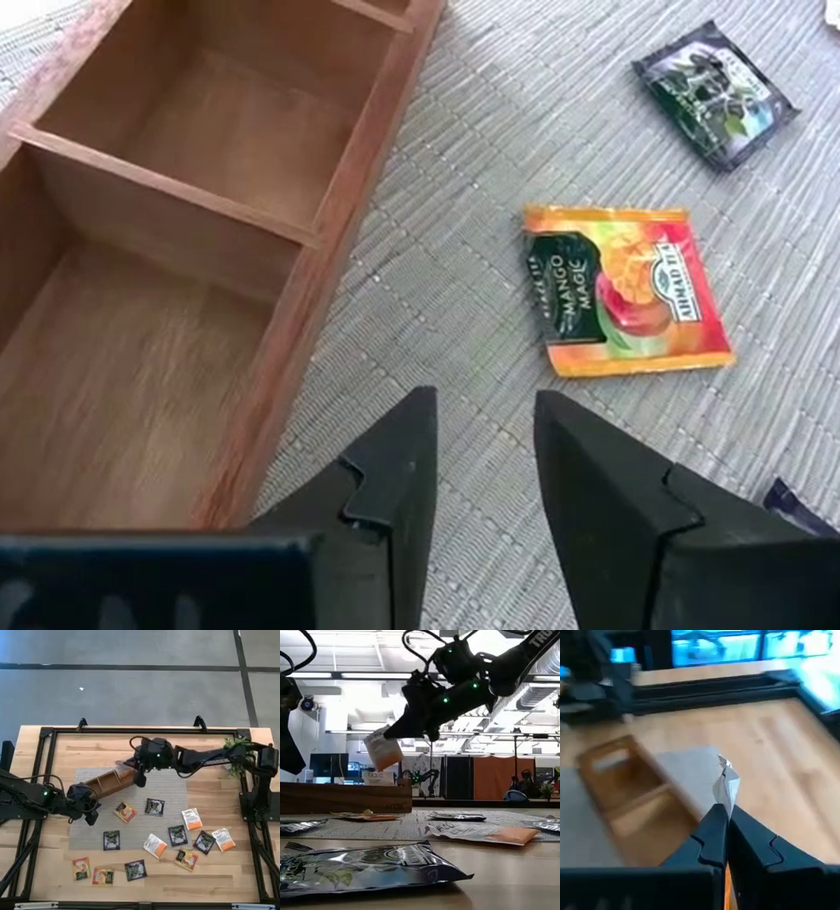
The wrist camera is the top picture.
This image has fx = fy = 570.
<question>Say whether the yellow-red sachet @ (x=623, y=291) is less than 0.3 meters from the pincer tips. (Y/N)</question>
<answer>Y</answer>
